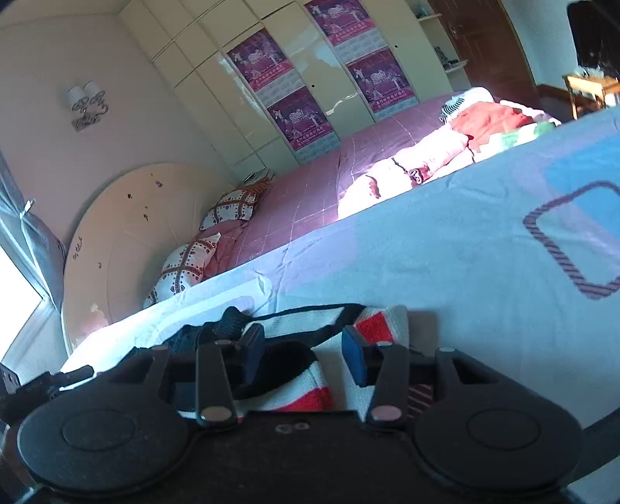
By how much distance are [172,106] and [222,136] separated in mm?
551

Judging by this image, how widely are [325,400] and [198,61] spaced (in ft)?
8.959

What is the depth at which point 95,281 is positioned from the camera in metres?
1.109

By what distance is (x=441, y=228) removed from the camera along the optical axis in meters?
0.239

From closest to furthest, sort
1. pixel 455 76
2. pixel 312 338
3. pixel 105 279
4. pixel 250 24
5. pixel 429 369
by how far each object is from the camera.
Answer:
pixel 429 369 → pixel 312 338 → pixel 105 279 → pixel 250 24 → pixel 455 76

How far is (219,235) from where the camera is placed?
144.5cm

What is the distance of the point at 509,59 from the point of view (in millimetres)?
1800

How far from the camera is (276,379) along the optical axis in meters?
0.175

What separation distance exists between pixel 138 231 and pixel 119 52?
1.746 m

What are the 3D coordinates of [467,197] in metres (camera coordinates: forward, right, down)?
(0.246, 0.163, -0.067)

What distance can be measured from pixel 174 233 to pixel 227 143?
3.879ft

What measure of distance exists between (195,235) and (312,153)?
49.31 inches

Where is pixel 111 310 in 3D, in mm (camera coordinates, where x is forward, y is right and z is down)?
(1145, -903, 209)

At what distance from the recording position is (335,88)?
2029 millimetres

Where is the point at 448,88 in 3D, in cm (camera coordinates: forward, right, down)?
(186.4, 122.0, -148.2)

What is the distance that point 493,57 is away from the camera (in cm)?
184.1

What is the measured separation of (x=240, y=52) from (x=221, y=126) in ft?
2.327

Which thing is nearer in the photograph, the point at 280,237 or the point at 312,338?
the point at 312,338

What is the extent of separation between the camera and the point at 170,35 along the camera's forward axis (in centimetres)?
175.0

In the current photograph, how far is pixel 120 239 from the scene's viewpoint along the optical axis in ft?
4.291

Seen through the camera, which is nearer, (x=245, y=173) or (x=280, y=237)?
(x=280, y=237)

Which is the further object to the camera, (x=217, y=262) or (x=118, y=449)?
(x=217, y=262)

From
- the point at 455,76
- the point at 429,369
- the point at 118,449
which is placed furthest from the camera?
the point at 455,76
